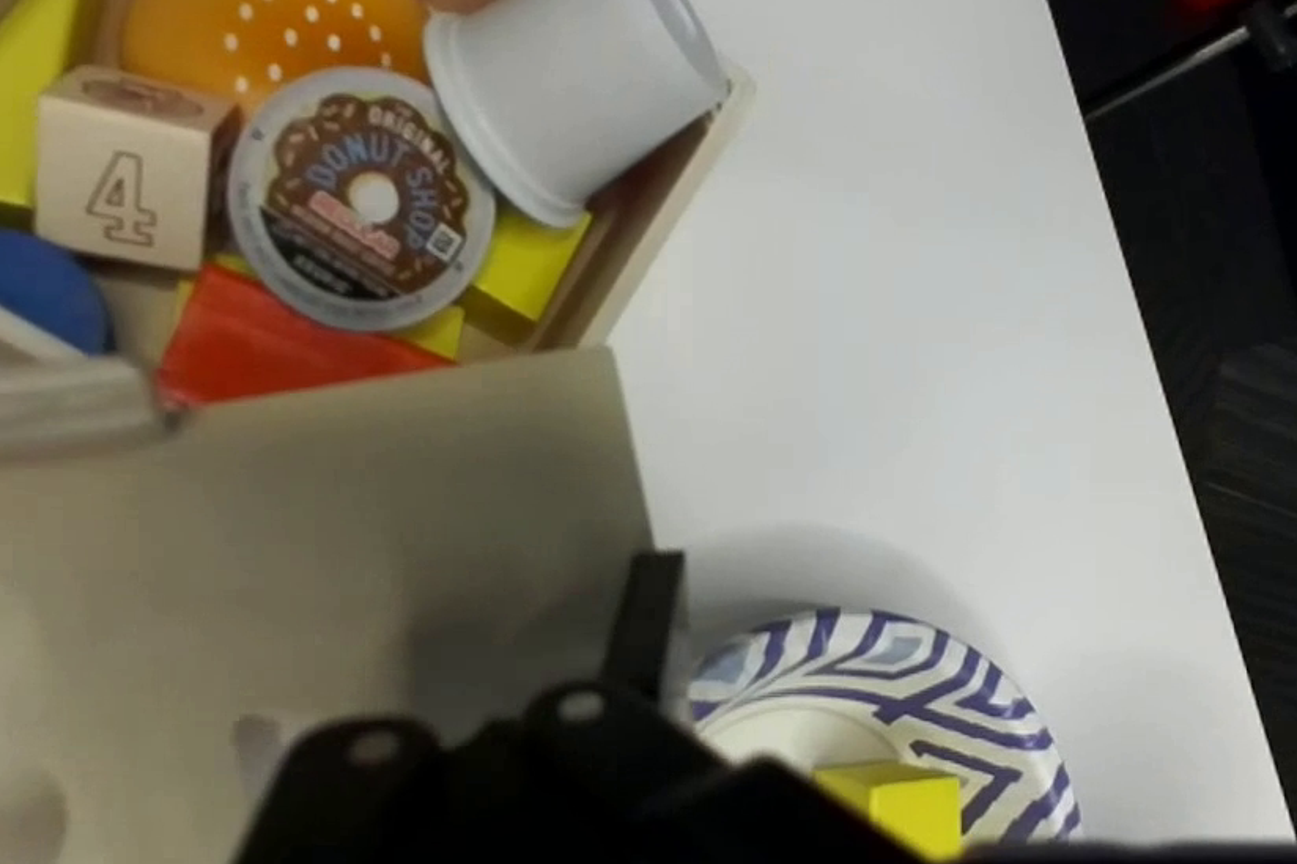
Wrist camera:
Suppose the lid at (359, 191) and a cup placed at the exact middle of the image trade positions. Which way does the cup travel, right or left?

left

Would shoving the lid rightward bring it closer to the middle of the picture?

yes

